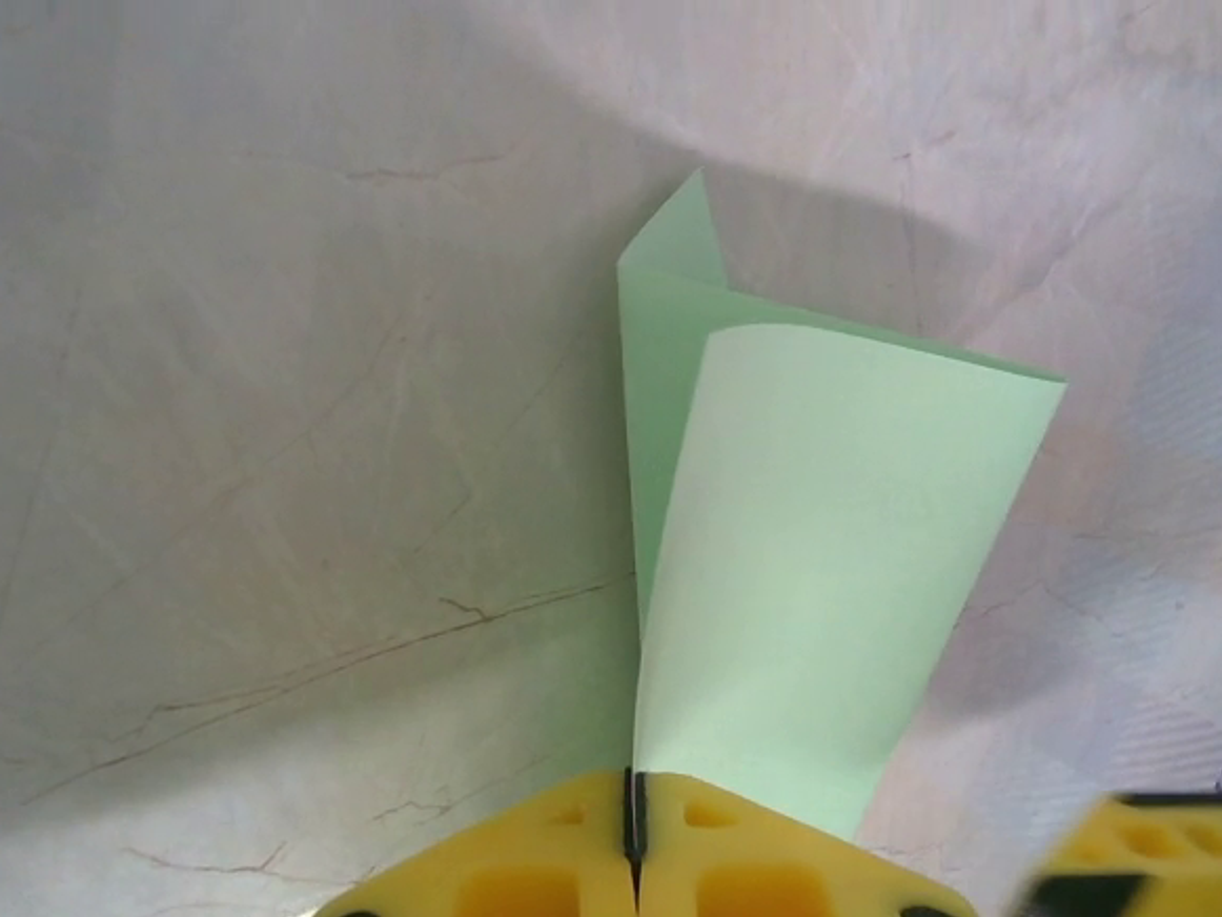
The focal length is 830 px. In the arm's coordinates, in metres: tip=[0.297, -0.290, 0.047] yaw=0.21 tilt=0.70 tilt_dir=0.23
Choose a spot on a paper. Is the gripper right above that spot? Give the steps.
Paper: pixel (810, 571)
Going straight down, the gripper lands at: (499, 697)
Offset right in the image: about 0.043 m
Offset up in the image: about 0.012 m
Image right, in the arm's axes = (cos(yaw), sin(yaw)) = (cos(0.21), sin(0.21)) = (0.978, 0.208)
Image up, in the arm's axes = (-sin(yaw), cos(yaw)) = (-0.208, 0.978)
Move = offset right * image right + offset up * image up = 0.043 * (0.978, 0.208) + 0.012 * (-0.208, 0.978) = (0.040, 0.021) m
Target = tip + move = (0.297, -0.290) + (0.040, 0.021) = (0.337, -0.269) m
Length of the move = sqrt(0.040^2 + 0.021^2) = 0.045 m
Lined up (within 0.02 m)? 0.045 >= 0.02, so no
